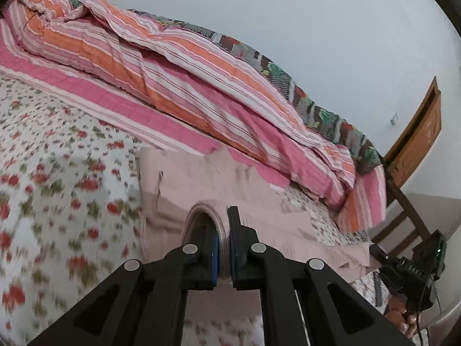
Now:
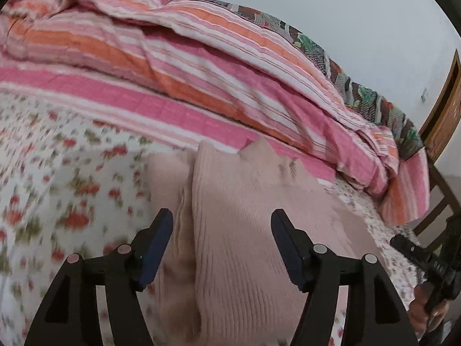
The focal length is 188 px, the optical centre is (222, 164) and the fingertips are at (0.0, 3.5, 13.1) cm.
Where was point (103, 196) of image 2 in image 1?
[108, 173]
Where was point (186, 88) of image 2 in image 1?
[169, 103]
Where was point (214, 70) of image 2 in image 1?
[192, 91]
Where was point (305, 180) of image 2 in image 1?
[258, 184]
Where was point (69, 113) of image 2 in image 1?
[80, 111]
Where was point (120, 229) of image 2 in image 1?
[119, 195]
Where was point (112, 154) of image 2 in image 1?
[113, 146]
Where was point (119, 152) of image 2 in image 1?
[118, 145]
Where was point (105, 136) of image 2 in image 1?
[108, 133]
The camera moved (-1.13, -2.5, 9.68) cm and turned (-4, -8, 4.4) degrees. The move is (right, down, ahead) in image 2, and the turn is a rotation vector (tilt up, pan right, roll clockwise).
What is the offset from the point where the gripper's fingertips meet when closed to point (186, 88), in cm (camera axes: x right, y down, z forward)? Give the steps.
Match in image 1: (169, 103)
Lens distortion: small
With the camera's turn undone = (169, 103) rotated by (4, 8, -4.4) degrees = (191, 94)
Disparity in y = 94 - 88 = 6 px, too small to triangulate
Depth by eye ≈ 29.8 cm
Right of the camera ≈ -6.1 cm
Down from the camera ≈ -12.9 cm
From the fingertips = (right, down, depth) - fingertips = (-6.1, -12.9, 29.8) - (0.0, 3.5, 13.1) = (-6.1, -16.4, 16.7) cm
Would closing now pinch that exact spot? no
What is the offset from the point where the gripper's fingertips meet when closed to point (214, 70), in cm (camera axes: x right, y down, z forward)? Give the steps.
Match in image 1: (192, 91)
Lens distortion: small
With the camera's turn undone = (192, 91) rotated by (4, 8, -4.4) degrees = (212, 78)
Disparity in y = 78 - 70 = 8 px, too small to triangulate
Depth by eye ≈ 28.3 cm
Right of the camera ≈ -1.3 cm
Down from the camera ≈ -15.6 cm
From the fingertips = (right, down, depth) - fingertips = (-1.3, -15.6, 28.3) - (0.0, 3.5, 13.1) = (-1.3, -19.1, 15.2) cm
Would closing now pinch that exact spot? no
